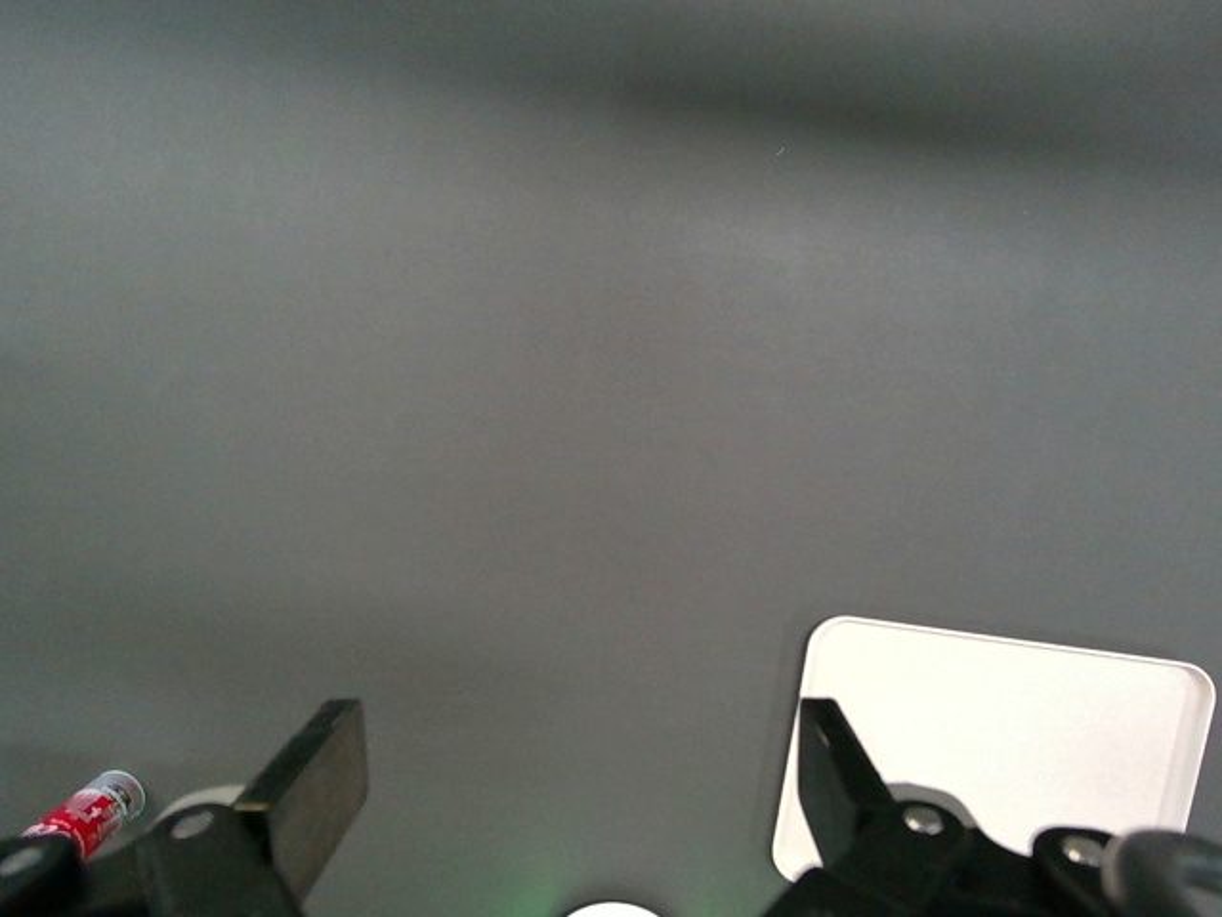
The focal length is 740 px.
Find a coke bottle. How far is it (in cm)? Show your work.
Pixel: (88, 812)
Edges: (73, 796), (107, 840)
Size in the image = √((107 − 73)² + (840 − 796)²) = 56 px
True size ≈ 5.2 cm
Depth = focal length × true size / size in the image = 740 × 5.2 / 56 = 68.7 cm
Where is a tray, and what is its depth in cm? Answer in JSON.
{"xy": [1012, 746], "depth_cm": 67.7}
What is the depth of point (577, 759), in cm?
68.4
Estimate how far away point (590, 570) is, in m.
0.665
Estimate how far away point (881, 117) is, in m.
0.617
